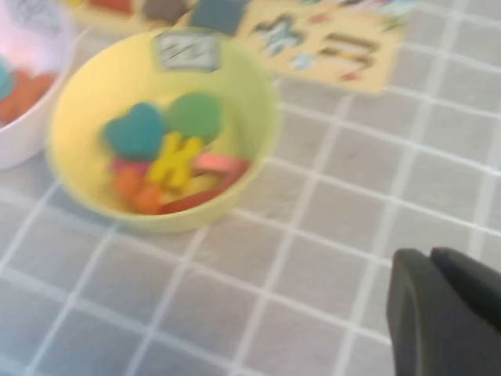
<question>If you set the teal heart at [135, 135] next to the yellow bowl at [124, 76] on a table, which would be smaller?</question>
<answer>the teal heart</answer>
<question>State which way the yellow bowl at [124, 76] must move sideways for it to be horizontally centred in the photo.</question>
<answer>right</answer>
<question>which way must the teal heart travel sideways to end up centred in the photo?</question>
<answer>right</answer>
<question>Which direction in the image, down or up, should the yellow bowl at [124, 76] be moved toward the teal heart?</question>
<answer>down</answer>
